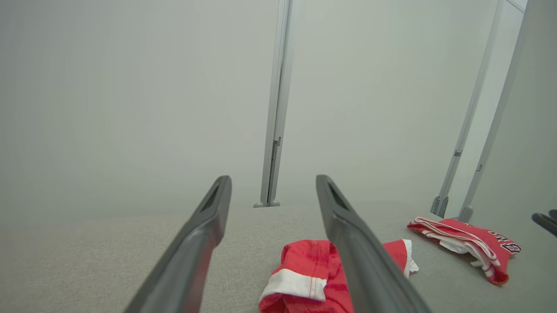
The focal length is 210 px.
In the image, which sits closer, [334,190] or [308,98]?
[334,190]

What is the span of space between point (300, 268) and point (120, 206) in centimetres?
72.2

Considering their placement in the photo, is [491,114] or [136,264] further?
[491,114]

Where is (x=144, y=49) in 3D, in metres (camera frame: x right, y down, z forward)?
(-0.390, -0.346, 0.616)

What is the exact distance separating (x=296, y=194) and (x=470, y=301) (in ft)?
2.162

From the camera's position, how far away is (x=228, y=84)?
71.7cm

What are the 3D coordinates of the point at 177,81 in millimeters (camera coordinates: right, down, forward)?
(-312, -270, 667)

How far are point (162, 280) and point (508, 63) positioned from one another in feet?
4.578

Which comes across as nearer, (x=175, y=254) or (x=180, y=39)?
(x=175, y=254)

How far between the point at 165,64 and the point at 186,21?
5.57 inches

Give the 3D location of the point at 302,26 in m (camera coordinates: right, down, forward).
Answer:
(0.087, -0.483, 0.725)

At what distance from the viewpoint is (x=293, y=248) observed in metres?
0.299

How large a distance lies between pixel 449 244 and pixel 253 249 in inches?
15.31

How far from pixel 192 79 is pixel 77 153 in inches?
16.47

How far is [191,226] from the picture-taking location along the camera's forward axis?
2.94 inches

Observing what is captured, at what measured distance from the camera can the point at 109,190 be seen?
2.264 ft

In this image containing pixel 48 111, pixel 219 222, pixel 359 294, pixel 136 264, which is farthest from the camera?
pixel 48 111

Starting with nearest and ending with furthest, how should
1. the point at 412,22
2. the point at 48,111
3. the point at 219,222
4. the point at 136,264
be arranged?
the point at 219,222, the point at 136,264, the point at 48,111, the point at 412,22

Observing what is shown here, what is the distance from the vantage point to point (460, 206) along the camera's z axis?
1.107 metres

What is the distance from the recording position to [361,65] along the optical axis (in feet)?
2.744

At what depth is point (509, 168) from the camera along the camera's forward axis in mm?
869

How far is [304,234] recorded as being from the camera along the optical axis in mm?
427

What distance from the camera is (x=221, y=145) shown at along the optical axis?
0.765m
